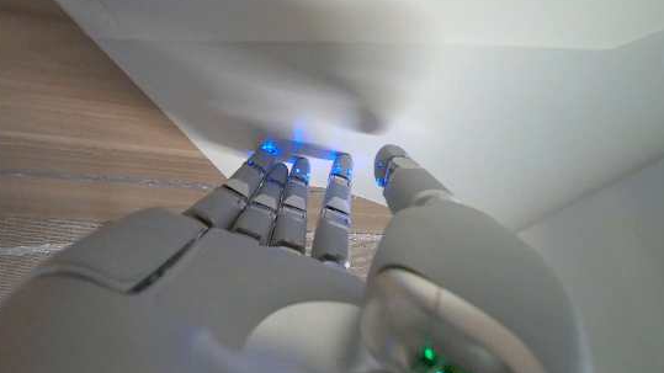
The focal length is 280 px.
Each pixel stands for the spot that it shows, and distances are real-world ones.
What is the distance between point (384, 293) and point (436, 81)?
90mm

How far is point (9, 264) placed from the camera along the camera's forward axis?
0.403 m

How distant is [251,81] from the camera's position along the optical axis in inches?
4.24

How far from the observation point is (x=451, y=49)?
0.331ft

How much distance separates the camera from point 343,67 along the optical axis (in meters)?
0.105

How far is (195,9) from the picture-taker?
79 mm

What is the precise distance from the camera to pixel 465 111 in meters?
0.132

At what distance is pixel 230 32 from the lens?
0.088 m

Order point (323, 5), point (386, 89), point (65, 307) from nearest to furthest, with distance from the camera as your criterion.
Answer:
1. point (65, 307)
2. point (323, 5)
3. point (386, 89)

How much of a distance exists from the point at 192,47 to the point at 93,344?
3.32 inches

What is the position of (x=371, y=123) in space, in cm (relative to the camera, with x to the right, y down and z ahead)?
(1.9, -2.8, 13.5)

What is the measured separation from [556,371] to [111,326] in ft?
0.249

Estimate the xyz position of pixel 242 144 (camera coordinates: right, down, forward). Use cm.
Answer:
(-4.9, -2.1, 14.4)

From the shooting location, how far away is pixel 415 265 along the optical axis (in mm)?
54

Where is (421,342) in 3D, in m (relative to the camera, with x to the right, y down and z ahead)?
(0.016, 0.026, 0.051)

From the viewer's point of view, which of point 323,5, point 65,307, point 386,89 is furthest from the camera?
point 386,89

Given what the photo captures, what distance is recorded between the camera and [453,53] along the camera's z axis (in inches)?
4.03

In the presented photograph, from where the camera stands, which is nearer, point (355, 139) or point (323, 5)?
point (323, 5)

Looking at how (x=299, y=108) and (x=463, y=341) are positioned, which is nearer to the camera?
(x=463, y=341)

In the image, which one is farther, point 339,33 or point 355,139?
point 355,139

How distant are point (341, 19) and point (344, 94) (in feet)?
0.108

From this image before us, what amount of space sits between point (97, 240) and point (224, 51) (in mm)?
68

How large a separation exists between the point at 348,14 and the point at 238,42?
0.038 metres
